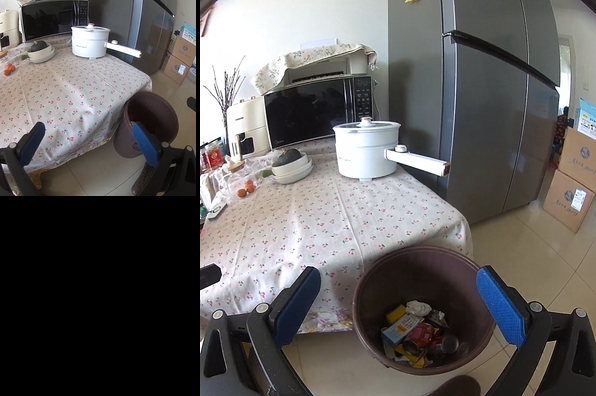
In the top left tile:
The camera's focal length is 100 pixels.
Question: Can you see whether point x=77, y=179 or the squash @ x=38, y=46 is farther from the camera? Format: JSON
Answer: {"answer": "squash @ x=38, y=46"}

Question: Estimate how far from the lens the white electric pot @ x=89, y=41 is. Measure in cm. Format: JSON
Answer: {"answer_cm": 48.8}

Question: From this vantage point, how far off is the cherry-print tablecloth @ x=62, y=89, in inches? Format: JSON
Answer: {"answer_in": 14.5}

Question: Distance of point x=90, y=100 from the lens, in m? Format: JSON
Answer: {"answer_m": 0.328}

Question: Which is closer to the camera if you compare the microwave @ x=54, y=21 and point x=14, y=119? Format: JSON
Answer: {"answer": "point x=14, y=119"}

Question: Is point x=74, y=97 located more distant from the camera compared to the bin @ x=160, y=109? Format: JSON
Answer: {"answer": false}

